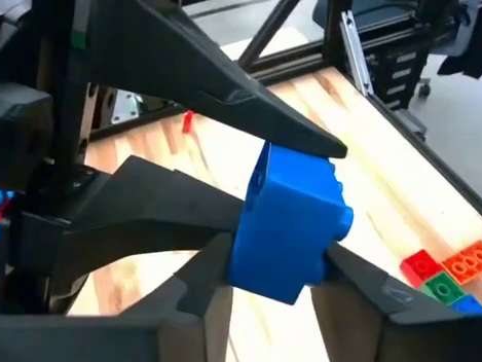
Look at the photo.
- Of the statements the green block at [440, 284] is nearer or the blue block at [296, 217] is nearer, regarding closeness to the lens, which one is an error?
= the green block is nearer
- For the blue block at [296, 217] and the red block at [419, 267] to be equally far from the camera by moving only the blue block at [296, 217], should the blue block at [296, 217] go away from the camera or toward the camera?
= away from the camera
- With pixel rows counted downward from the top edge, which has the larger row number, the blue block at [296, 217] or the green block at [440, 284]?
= the green block
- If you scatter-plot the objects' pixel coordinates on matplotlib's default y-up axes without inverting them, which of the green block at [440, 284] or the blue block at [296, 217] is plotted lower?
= the blue block
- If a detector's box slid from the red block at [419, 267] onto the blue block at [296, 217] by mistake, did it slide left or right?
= left
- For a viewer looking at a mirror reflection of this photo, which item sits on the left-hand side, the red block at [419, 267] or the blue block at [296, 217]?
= the red block
